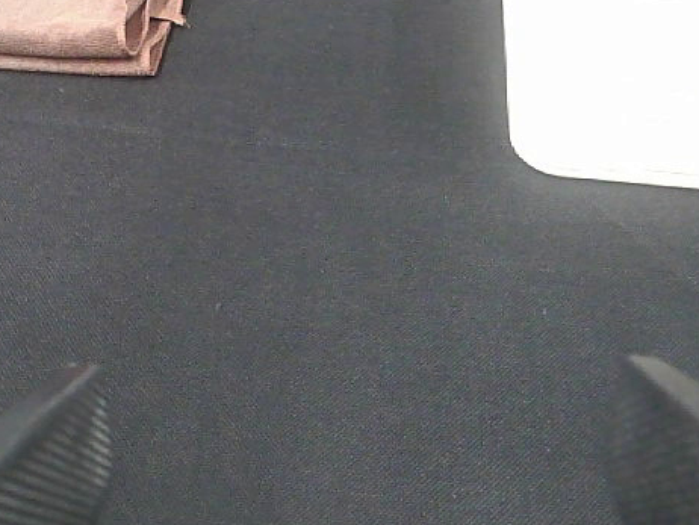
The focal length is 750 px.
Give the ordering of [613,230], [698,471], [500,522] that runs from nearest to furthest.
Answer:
[698,471] → [500,522] → [613,230]

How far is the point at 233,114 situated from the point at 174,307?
0.155 meters

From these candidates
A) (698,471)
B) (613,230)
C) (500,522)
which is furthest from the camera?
(613,230)

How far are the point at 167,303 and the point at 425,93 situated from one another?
0.760ft

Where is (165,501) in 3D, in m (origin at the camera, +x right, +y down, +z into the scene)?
(-0.083, 0.108, 0.353)

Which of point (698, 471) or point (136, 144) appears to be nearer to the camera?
point (698, 471)

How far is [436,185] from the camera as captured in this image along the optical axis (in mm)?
469

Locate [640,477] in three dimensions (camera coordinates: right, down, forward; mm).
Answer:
(42, 31, 112)

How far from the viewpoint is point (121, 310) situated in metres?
0.413

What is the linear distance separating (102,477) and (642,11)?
1.099 ft

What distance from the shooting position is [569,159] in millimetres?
455

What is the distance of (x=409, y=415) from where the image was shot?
1.243 feet

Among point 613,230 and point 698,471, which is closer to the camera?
point 698,471

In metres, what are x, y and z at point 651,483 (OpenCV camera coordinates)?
(0.042, 0.031, 0.109)

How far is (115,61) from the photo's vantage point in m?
0.518

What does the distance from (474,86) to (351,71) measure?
0.286ft

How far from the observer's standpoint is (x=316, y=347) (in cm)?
40.0

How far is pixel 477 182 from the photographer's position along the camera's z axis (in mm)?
471

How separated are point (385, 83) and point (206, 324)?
22.1 cm

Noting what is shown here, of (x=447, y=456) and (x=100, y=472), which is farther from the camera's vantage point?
(x=447, y=456)

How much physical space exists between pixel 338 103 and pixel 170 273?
0.559ft

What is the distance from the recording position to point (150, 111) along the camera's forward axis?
50.4 centimetres

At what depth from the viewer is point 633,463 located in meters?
0.115
